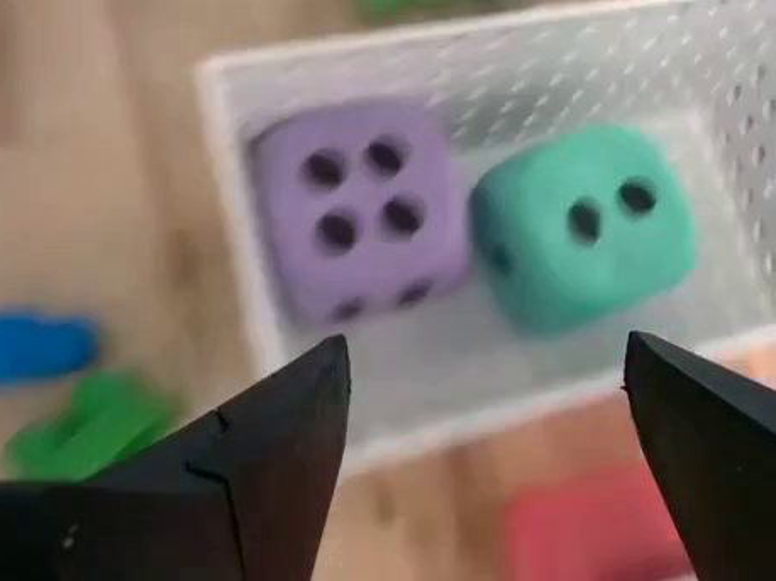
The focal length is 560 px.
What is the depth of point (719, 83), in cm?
31.8
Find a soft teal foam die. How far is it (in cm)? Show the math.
Pixel: (580, 214)
Edge pixels: (550, 140), (613, 310)
Span in pixels = √((613 - 550)² + (310 - 140)²) = 181 px
True span ≈ 7.7 cm
Depth = focal length · true span / span in pixels = 560 · 7.7 / 181 = 23.8 cm
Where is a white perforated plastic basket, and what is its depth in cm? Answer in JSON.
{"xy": [758, 70], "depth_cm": 30.1}
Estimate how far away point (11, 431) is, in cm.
25.7
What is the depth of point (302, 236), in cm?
21.2
